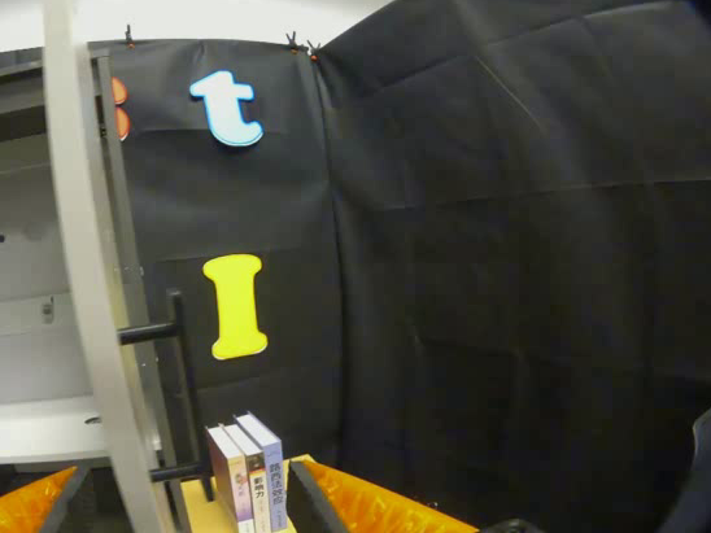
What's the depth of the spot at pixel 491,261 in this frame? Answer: 81.4 cm
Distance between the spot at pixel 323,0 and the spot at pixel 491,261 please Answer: 116.4 cm
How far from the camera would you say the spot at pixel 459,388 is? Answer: 87.9 cm
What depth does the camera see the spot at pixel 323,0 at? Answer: 123.8 cm
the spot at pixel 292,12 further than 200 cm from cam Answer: no
